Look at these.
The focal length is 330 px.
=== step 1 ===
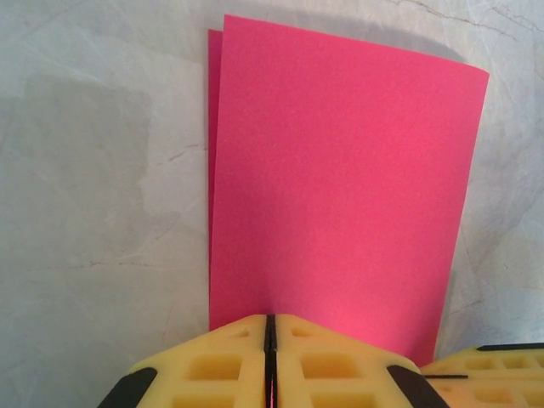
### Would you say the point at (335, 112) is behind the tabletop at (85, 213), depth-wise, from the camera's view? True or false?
true

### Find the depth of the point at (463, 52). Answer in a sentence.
The depth is 115 mm.

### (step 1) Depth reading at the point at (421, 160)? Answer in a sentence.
It's about 111 mm away.

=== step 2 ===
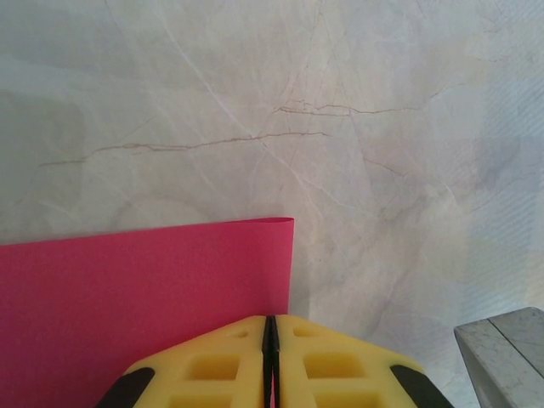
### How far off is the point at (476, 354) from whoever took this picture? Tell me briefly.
85 mm.

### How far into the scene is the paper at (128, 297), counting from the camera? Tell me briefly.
Approximately 70 mm.

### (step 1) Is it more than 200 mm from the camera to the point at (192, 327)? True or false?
false

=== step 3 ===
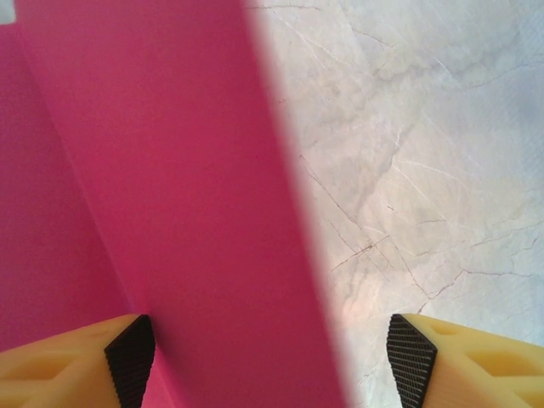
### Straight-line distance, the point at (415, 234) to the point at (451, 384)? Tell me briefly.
Looks like 125 mm.

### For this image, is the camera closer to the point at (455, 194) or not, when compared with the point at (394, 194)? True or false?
false

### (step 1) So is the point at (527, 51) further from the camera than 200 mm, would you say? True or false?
false

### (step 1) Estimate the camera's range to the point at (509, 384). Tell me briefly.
110 mm, roughly.

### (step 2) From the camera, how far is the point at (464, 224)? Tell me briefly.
Around 172 mm.

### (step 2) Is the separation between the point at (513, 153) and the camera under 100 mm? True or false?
false

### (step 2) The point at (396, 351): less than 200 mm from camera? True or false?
true

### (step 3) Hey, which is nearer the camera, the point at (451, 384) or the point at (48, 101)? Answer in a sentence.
I'd say the point at (451, 384).

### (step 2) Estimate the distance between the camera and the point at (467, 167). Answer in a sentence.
I'd say 166 mm.

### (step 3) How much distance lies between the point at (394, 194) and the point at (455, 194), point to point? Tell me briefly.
53 mm or so.

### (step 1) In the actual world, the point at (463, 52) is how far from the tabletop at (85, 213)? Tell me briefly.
Looks like 128 mm.

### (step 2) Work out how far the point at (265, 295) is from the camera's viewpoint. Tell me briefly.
Depth: 91 mm.

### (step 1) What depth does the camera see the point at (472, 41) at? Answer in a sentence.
The camera is 116 mm from the point at (472, 41).

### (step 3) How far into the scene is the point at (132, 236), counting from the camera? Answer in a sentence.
That's 101 mm.

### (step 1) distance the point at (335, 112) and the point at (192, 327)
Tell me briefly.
Estimated: 68 mm.

